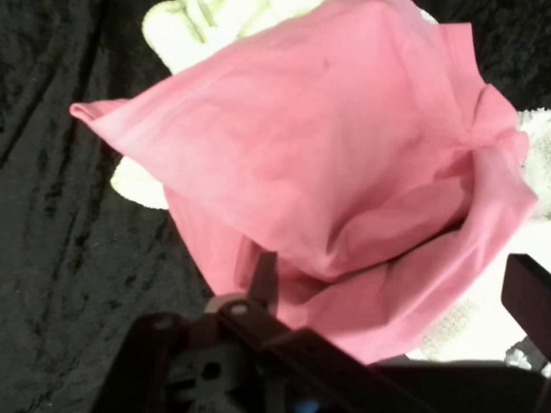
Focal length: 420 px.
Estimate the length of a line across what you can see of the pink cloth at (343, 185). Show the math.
Real size: about 20.6 cm
Opposite edges: (188, 249), (516, 115)
Apparent size = sqrt((516 - 188)^2 + (249 - 115)^2) = 354 px
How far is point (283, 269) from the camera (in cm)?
20.7
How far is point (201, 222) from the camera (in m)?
0.229
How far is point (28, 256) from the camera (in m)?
0.285
